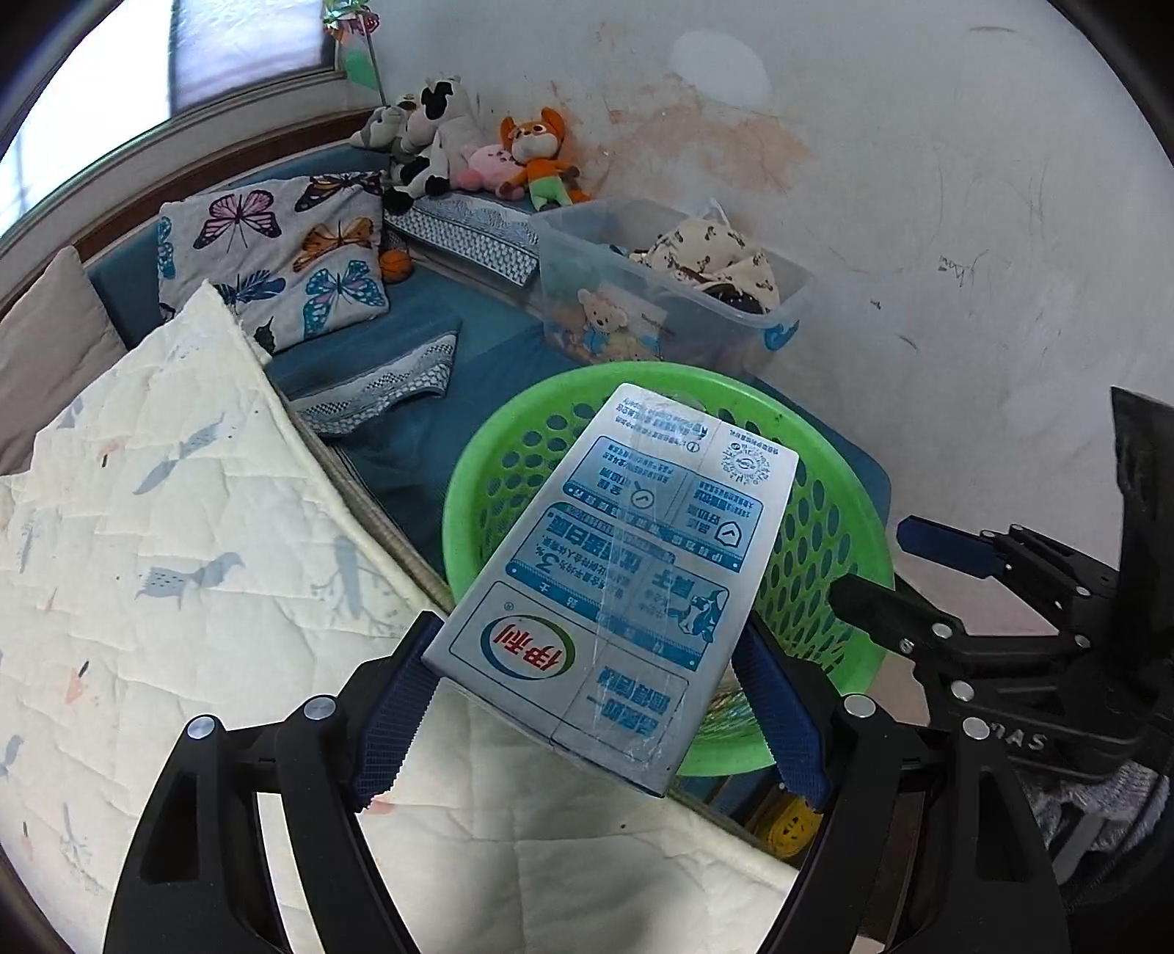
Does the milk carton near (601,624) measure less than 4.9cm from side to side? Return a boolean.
False
